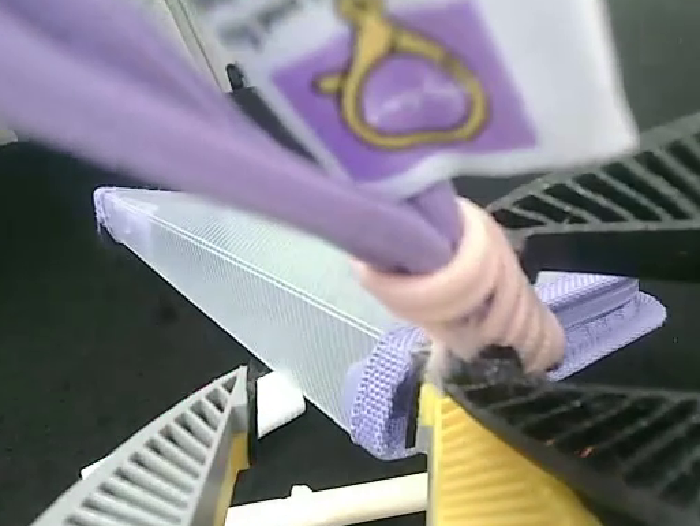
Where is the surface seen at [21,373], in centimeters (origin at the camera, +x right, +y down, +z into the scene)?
(-15.1, 5.1, 27.8)

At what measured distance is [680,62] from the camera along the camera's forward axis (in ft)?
1.66

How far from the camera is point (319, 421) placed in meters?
0.26

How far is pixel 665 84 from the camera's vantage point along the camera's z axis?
18.78 inches

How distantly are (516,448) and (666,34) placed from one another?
56.5cm

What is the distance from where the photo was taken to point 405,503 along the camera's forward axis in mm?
224

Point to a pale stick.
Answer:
(322, 506)

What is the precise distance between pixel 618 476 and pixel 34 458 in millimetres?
236

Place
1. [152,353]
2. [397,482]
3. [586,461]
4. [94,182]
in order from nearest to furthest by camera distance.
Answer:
[586,461]
[397,482]
[152,353]
[94,182]

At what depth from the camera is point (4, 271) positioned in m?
0.34

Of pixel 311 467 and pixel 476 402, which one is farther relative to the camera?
pixel 311 467

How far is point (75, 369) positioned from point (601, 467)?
255 mm

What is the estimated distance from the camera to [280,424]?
25.3 cm

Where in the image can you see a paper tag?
(403,66)

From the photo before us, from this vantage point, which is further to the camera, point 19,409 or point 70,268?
point 70,268

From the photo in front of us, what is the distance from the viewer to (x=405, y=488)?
8.98 inches

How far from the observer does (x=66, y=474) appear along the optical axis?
0.24 m

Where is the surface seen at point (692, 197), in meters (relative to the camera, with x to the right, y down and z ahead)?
(0.051, -0.010, 0.096)

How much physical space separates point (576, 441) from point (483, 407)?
0.02 metres

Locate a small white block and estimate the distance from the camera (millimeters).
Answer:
[277,398], 257 millimeters
